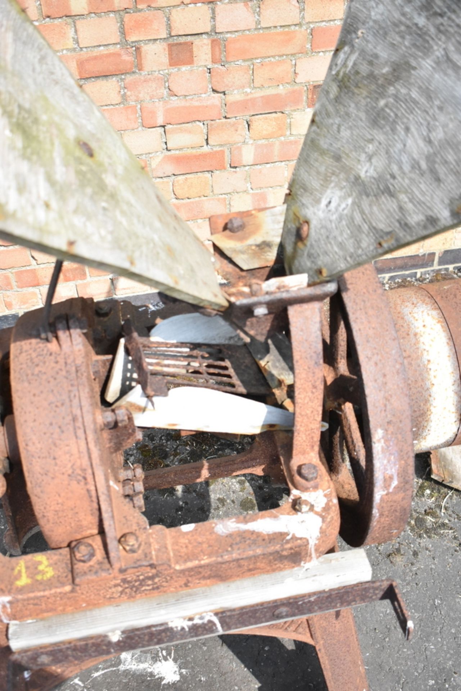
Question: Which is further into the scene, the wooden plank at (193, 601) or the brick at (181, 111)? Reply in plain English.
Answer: Of the pair the wooden plank at (193, 601) and the brick at (181, 111), the one farther out is the brick.

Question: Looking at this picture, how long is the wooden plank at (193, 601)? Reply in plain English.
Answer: Tip to tip, the wooden plank at (193, 601) measures about 2 feet.

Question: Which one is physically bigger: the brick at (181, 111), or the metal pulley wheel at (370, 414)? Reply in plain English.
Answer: For the brick at (181, 111) versus the metal pulley wheel at (370, 414), the larger object is the metal pulley wheel.

